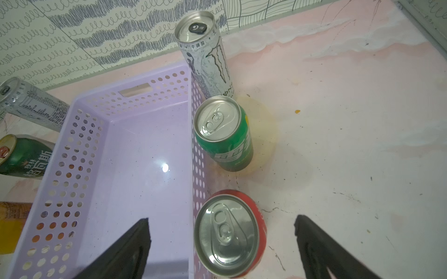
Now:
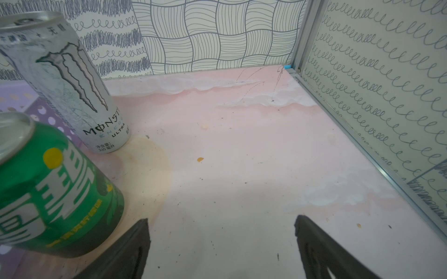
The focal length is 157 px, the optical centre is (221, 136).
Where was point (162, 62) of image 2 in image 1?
[237, 16]
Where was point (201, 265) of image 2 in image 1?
[312, 180]
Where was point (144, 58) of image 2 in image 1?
[221, 16]
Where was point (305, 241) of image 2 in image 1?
on the gripper
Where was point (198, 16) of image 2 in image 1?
out of view
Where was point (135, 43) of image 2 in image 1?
[215, 2]
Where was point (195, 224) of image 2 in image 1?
[303, 157]
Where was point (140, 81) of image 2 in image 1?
[223, 42]
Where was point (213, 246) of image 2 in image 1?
[319, 170]
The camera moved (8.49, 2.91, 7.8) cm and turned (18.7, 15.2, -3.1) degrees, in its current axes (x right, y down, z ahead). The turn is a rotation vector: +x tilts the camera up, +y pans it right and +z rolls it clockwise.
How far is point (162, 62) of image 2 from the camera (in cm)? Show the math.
In image 1: (237, 16)
Lens distortion: small, but non-square pixels can throw off triangulation
Estimated depth ≈ 39.3 cm
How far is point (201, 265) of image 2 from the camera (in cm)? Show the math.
In image 1: (312, 180)
Lens distortion: small, but non-square pixels can throw off triangulation
Estimated depth ≈ 14.2 cm
